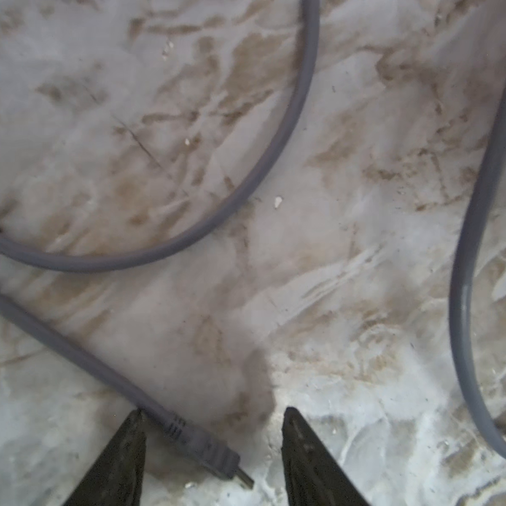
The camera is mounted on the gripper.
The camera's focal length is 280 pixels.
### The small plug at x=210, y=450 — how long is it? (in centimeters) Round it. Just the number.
4

